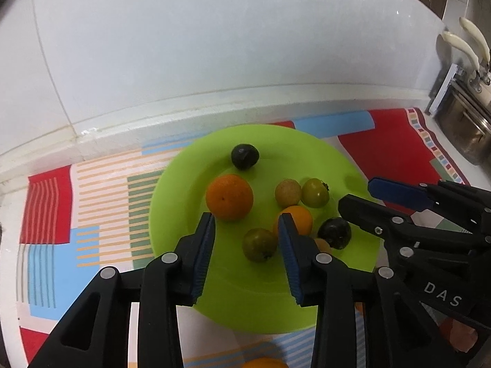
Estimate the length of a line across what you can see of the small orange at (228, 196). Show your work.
Physical size: about 4.0 cm
Edges: (212, 181), (246, 214)
Apparent size = sqrt((246 - 212)^2 + (214 - 181)^2) = 47 px
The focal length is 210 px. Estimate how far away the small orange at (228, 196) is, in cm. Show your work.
Distance = focal length * physical size / apparent size = 210 * 4.0 / 47 = 17.9 cm
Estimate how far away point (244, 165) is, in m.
0.217
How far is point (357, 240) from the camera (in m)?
0.171
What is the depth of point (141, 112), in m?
0.212
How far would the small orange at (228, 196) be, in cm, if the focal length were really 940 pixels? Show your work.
Distance = focal length * physical size / apparent size = 940 * 4.0 / 47 = 80.0 cm
